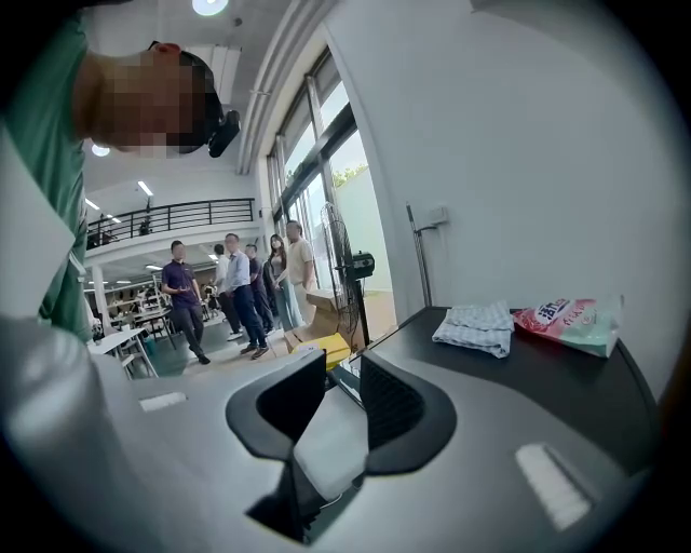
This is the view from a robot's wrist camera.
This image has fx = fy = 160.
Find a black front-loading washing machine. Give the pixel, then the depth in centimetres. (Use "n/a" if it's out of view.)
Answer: n/a
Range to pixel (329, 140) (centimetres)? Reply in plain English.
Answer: The range from the camera to pixel (329, 140) is 160 centimetres.
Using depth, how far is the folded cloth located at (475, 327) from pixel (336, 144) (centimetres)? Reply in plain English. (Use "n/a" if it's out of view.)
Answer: The direct distance between the folded cloth located at (475, 327) and pixel (336, 144) works out to 213 centimetres.
